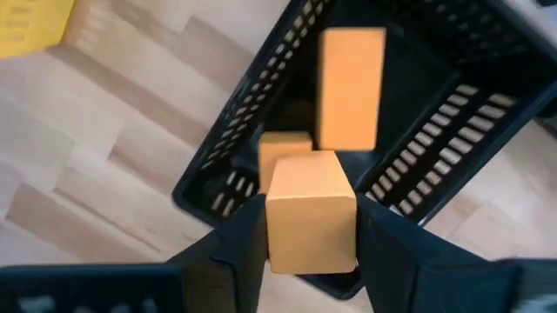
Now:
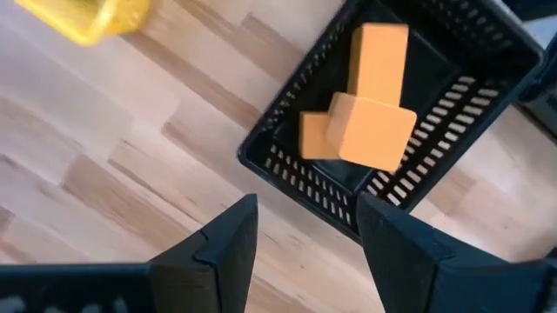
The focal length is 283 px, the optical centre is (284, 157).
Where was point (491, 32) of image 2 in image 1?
[497, 34]
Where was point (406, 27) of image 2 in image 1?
[381, 31]
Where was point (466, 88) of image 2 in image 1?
[466, 100]
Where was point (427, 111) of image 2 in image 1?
[418, 127]
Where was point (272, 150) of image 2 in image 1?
[229, 181]
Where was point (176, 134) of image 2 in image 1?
[127, 161]
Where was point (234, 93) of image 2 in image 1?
[184, 111]
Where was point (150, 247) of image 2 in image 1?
hidden
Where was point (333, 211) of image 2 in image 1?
hidden
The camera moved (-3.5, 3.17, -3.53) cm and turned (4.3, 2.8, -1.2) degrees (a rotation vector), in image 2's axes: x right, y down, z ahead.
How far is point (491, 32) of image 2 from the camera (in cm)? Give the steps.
Match in image 1: (497, 34)
Lens distortion: small
Without the rotation = (497, 34) rotated by (-4.3, -2.8, 1.2) degrees = (473, 66)
Disparity in y = 66 - 32 = 34 px
Pixels from centre = 66 - 157 = -91 px
Depth = (focal length × move down - pixels from centre × move ahead) / disparity = (283 × 3.17 - (-91) × (-3.53)) / 34 = (897.11 - 321.23) / 34 = 575.88 / 34 = 16.9 cm
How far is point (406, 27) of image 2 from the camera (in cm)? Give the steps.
Match in image 1: (381, 31)
Lens distortion: small
Without the rotation = (381, 31) rotated by (-4.3, -2.8, 1.2) degrees = (365, 59)
Disparity in x = 365 - 406 = -41 px
Pixels from centre = 365 - 284 = 81 px
Depth = (focal length × move right - pixels from centre × move ahead) / disparity = (283 × (-3.5) - 81 × (-3.53)) / (-41) = (-990.5 - (-285.93)) / (-41) = -704.57 / (-41) = 17.2 cm
